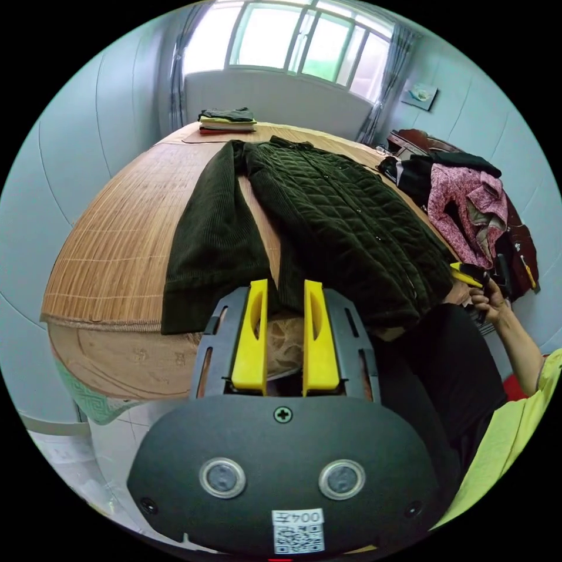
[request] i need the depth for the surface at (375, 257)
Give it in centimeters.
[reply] 27.8 centimeters
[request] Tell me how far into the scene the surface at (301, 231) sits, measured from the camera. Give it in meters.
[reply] 0.234 meters
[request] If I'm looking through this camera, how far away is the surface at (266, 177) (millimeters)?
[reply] 315 millimeters
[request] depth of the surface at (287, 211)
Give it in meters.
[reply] 0.254 meters
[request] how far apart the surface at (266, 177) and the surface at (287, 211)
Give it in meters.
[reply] 0.132 meters
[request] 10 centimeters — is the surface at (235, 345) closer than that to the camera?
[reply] Yes
